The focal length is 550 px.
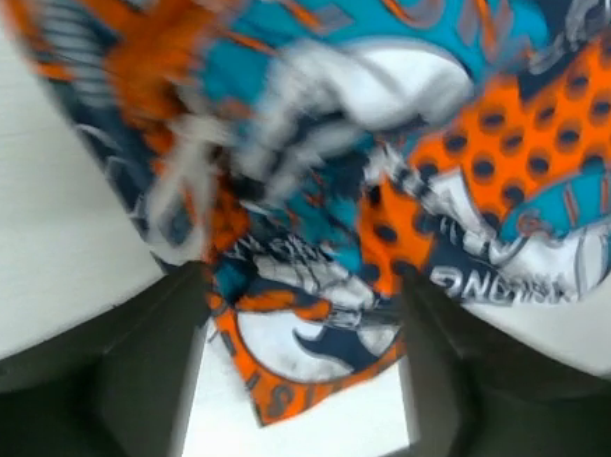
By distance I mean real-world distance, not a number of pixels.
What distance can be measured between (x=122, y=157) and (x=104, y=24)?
0.179 ft

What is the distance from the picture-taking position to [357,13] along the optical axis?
157mm

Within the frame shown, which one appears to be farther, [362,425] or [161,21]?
[362,425]

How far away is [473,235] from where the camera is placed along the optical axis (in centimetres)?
26.0

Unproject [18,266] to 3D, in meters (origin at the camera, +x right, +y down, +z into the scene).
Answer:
(-0.123, 0.016, 0.237)

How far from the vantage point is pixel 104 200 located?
23.5 centimetres

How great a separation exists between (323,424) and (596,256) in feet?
0.665

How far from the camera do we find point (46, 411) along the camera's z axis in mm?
66

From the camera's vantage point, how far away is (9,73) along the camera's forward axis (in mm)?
197

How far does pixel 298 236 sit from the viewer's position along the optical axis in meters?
0.234

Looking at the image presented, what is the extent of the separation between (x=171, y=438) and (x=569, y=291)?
23.8 centimetres

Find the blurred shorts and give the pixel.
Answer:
[439,83]

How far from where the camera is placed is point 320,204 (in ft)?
0.724

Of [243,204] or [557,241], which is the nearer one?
[243,204]

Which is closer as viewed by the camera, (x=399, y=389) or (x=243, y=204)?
(x=243, y=204)

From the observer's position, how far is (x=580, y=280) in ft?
0.936

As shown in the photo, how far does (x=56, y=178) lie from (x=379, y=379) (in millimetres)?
241

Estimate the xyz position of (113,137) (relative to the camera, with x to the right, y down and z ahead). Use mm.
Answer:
(-73, -35, 209)
